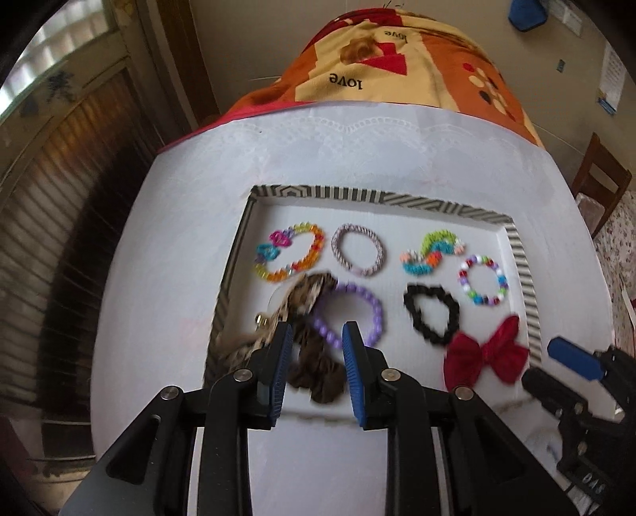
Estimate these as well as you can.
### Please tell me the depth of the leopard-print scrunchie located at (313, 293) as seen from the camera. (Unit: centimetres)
19.1

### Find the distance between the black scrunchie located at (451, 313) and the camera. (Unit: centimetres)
21.6

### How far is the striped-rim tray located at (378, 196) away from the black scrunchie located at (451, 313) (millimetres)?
147

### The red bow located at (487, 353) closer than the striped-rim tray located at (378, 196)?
Yes.

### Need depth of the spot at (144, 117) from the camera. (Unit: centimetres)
35.7

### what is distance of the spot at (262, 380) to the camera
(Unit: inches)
3.0

